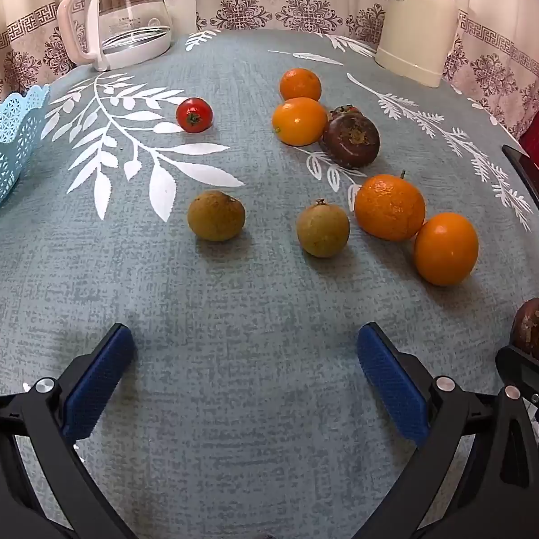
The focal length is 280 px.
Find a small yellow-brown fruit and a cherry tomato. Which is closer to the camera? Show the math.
Small yellow-brown fruit: pixel (217, 217), depth ≈ 12.9 cm
Cherry tomato: pixel (194, 115), depth ≈ 18.9 cm
Comparison: 12.9 < 18.9
Closer to the camera: small yellow-brown fruit
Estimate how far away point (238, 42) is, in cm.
37.0
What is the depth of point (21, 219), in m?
0.154
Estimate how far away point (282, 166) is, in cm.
17.8
